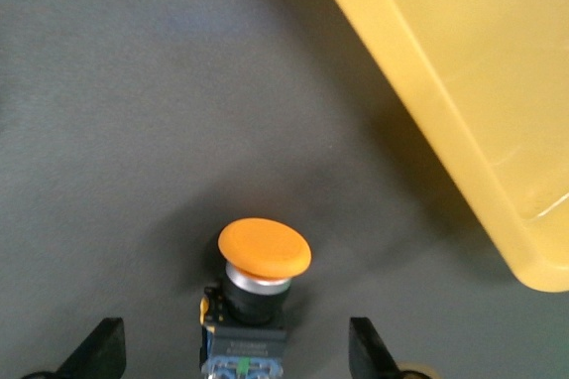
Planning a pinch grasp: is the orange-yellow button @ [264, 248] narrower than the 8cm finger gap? yes
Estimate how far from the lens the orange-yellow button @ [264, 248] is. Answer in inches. ~6.3in
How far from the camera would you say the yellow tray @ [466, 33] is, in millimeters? ~157mm
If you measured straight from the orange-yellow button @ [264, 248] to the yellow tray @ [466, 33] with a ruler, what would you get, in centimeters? ~12.2cm
